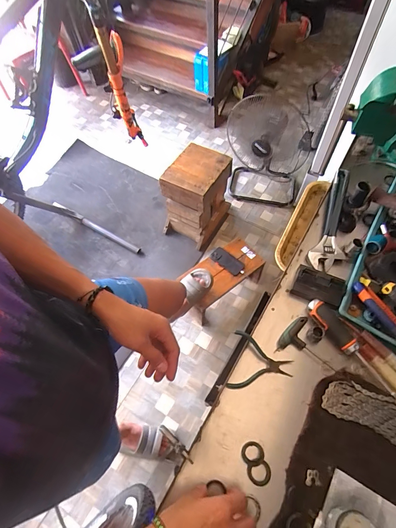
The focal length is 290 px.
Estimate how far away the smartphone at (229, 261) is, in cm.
142.0
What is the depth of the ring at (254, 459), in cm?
47.0
